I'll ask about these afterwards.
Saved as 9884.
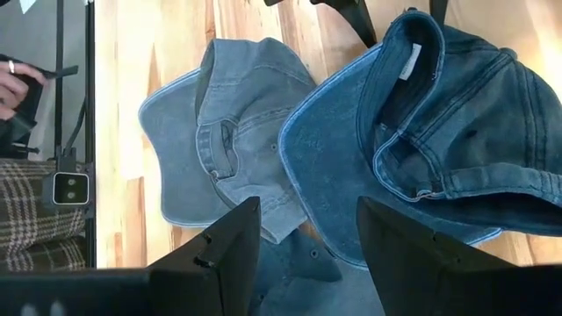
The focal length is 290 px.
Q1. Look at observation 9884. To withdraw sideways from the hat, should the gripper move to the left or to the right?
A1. Left.

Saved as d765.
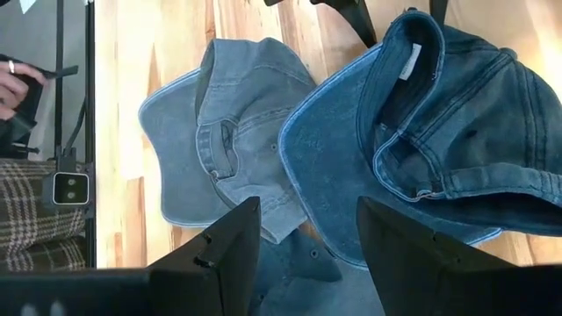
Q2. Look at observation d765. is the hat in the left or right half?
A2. Right.

